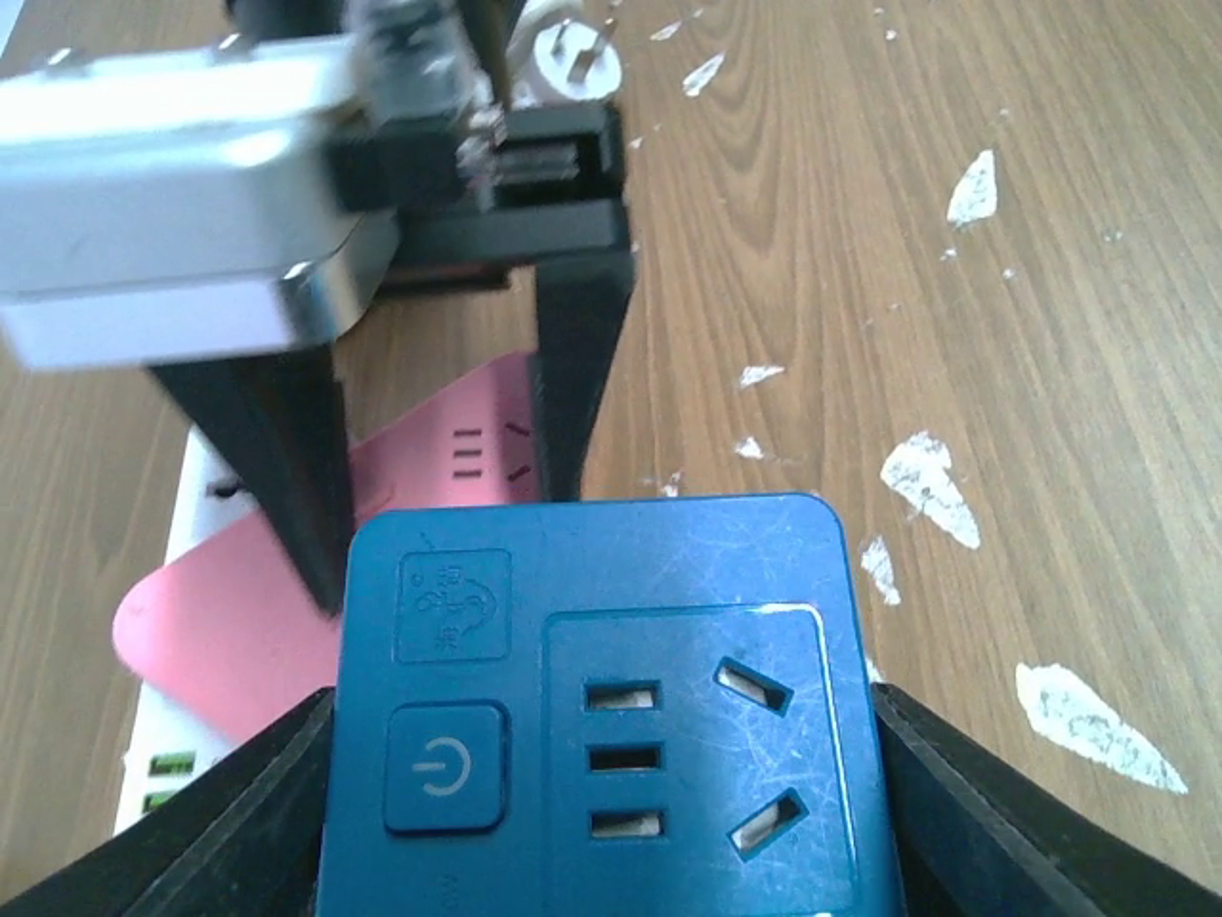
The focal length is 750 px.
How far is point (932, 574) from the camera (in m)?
0.190
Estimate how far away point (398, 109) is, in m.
0.084
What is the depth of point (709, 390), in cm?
23.3
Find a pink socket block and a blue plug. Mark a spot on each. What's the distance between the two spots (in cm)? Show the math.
Pink socket block: pixel (222, 629), depth ≈ 18.3 cm
Blue plug: pixel (604, 702), depth ≈ 8.2 cm
Offset in the image plane ≈ 9.6 cm
Depth offset = 18.3 − 8.2 = 10.1 cm
Distance = √(offset in the image plane² + depth offset²) = √(9.6² + 10.1²) = 13.9 cm
